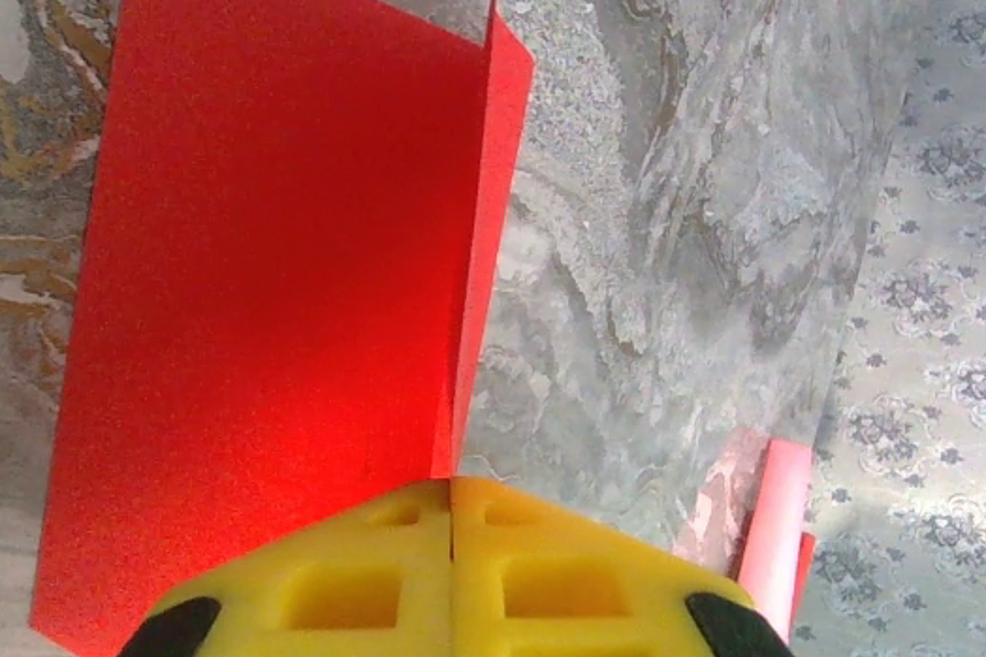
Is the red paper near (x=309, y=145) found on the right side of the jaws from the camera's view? no
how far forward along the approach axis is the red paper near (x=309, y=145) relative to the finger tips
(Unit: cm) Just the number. 3.9
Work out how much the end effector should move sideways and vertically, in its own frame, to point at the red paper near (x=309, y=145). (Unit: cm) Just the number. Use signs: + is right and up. -2.1, 3.6
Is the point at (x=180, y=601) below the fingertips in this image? yes
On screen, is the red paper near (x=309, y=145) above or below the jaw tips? above
